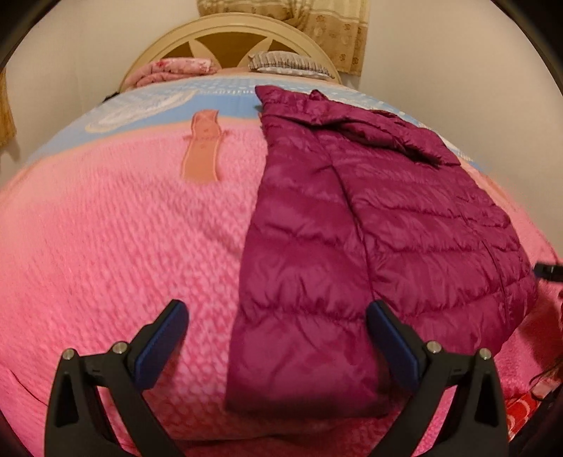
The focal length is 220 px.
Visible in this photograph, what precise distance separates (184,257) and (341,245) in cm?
9.6

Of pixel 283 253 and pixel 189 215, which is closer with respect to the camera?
pixel 283 253

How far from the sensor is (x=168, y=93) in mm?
537

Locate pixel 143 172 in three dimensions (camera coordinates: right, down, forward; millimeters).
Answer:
(-132, -68, 182)

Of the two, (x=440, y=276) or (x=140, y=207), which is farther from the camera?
(x=140, y=207)

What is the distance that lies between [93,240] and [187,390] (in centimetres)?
12.3

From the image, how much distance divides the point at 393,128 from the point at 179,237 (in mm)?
314

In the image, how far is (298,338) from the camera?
9.1 cm

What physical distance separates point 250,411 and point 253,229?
4.06 inches

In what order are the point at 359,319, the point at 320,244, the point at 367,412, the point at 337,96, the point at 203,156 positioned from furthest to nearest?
the point at 337,96, the point at 203,156, the point at 320,244, the point at 359,319, the point at 367,412

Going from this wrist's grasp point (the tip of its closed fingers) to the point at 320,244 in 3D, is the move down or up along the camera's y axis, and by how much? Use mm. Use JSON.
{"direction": "up", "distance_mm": 32}

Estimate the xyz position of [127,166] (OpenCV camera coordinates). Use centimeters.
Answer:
(-16.7, -8.3, 19.2)

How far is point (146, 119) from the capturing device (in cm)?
32.5

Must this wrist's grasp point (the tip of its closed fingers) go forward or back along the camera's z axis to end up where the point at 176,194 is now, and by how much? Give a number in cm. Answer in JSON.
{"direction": "forward", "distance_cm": 2.7}

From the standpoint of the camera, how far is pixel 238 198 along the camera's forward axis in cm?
16.2

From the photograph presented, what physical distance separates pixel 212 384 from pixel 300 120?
0.953 ft

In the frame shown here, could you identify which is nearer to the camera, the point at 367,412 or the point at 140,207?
the point at 367,412

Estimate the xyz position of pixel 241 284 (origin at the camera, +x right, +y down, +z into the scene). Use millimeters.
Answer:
(-17, 23, 109)

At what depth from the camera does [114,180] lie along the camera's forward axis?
6.67 inches

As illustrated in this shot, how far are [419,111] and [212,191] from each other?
204.9 cm

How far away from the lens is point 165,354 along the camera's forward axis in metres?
0.074

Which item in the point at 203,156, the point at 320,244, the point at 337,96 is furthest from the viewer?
the point at 337,96

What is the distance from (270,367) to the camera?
81 millimetres

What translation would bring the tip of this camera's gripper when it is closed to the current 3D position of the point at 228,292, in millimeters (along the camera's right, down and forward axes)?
(-25, -7, -19)

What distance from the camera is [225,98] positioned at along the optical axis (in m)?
0.432

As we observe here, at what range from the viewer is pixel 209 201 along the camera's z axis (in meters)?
0.154

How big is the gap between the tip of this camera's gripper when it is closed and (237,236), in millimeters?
43
